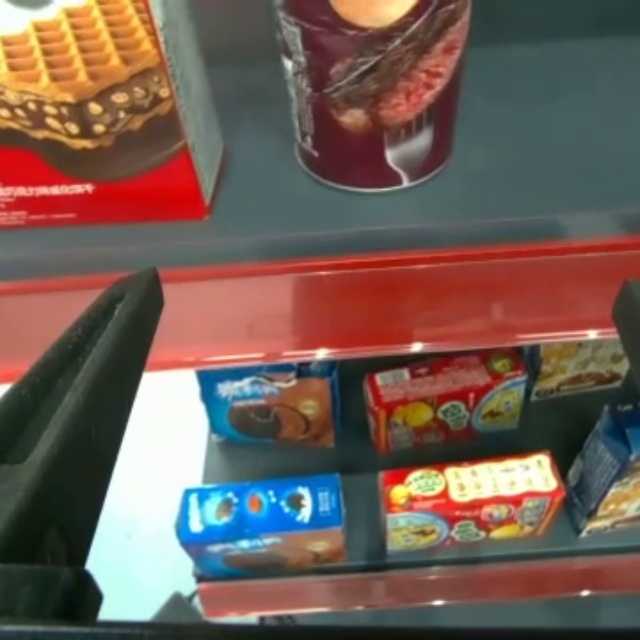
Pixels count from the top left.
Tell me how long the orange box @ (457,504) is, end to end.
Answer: 14.3 cm.
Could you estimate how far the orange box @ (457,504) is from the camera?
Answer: 45.6 cm.
